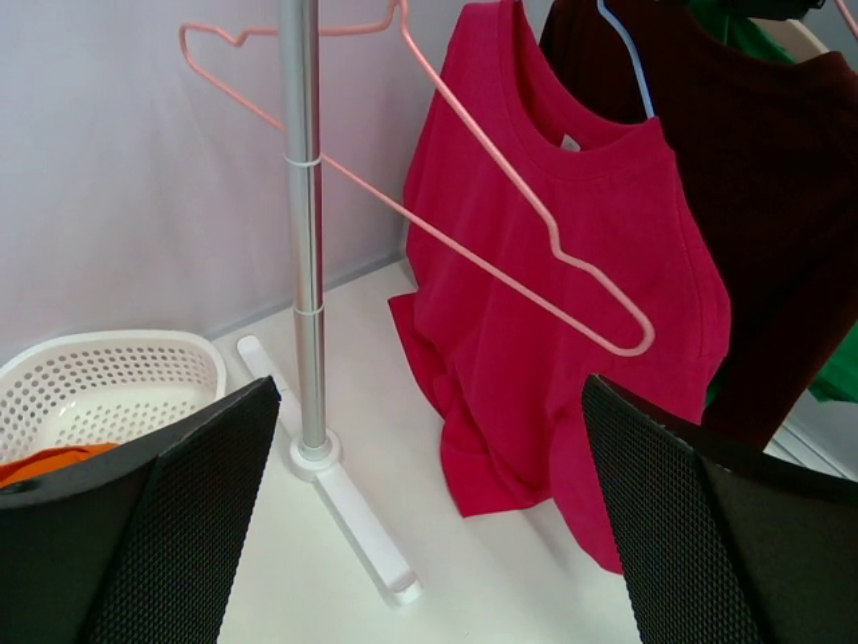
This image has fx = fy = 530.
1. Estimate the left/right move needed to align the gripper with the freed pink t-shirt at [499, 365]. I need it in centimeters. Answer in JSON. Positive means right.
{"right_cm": 6.8}
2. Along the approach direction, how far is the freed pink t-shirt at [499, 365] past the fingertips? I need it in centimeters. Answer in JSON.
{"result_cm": 22.2}
